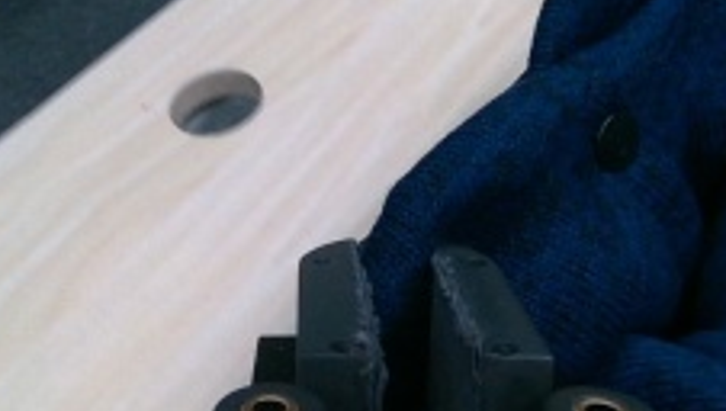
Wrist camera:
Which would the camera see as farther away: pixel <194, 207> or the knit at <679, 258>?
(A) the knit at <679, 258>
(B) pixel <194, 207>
(B) pixel <194, 207>
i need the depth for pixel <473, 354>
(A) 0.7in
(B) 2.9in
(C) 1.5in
(B) 2.9in
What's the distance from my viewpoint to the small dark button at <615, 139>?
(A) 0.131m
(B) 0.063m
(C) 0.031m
(A) 0.131m
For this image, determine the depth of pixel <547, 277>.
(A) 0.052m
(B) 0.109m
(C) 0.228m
(B) 0.109m
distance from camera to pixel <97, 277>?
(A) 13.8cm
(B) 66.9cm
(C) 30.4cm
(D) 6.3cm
(C) 30.4cm
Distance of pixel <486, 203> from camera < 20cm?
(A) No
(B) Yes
(B) Yes
